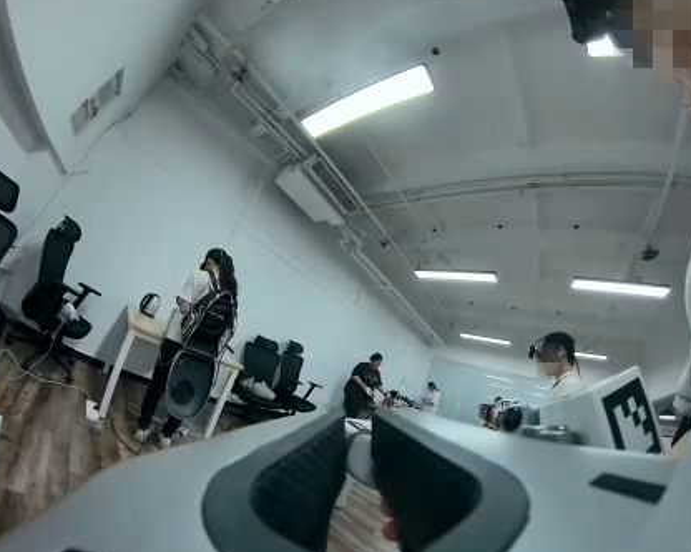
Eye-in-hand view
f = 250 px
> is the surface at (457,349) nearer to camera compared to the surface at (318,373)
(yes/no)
no
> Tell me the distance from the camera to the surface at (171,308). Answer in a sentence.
The surface at (171,308) sits 2.46 m from the camera.
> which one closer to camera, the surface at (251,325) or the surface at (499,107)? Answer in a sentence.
Of the surface at (251,325) and the surface at (499,107), the one in front from the camera's view is the surface at (499,107).
